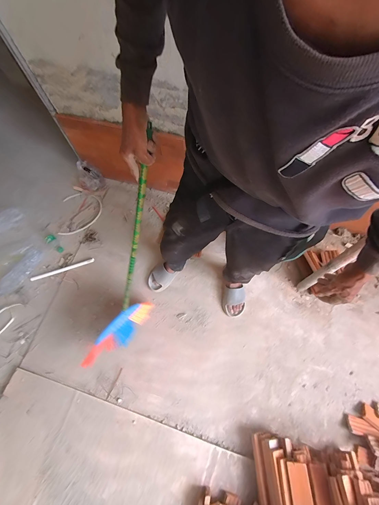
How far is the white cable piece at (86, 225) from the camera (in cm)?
140.7
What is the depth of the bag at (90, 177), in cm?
141.9
